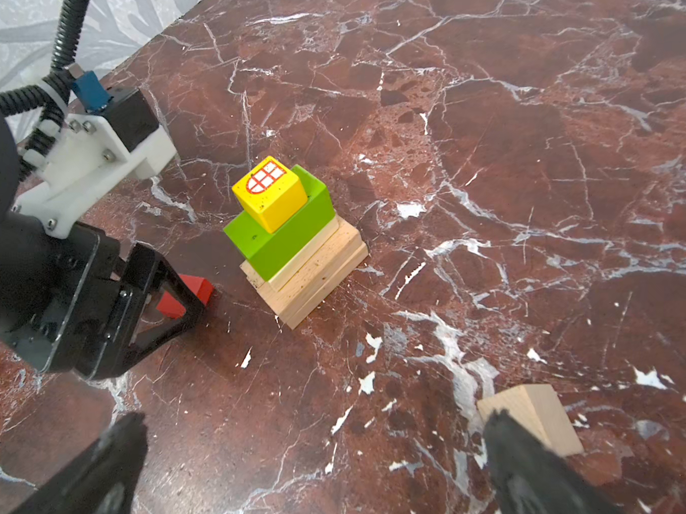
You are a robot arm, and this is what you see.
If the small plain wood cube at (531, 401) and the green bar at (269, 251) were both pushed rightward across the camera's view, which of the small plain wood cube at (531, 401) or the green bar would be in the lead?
The small plain wood cube.
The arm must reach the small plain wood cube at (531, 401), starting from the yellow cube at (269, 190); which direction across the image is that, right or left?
Right.
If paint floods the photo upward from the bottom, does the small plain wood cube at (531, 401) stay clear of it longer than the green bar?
No.
